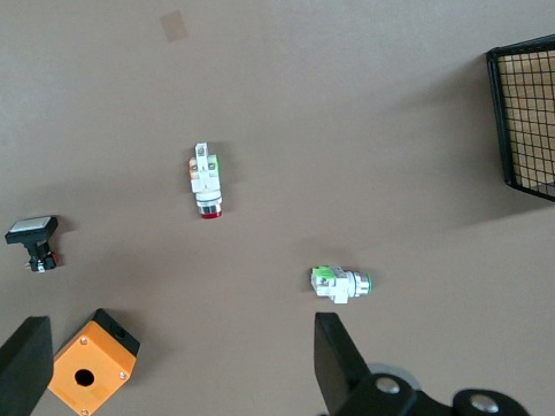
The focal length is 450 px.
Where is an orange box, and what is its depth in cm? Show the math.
Location: (93, 364)
Edge pixels: (68, 341), (118, 388)
Apparent span = √((118 − 68)² + (388 − 341)²) = 69 px
Actual span ≈ 7.7 cm
Distance = focal length × actual span / apparent span = 450 × 7.7 / 69 = 50.2 cm
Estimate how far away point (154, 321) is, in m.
0.55
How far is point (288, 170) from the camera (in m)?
0.51
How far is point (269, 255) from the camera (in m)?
0.53
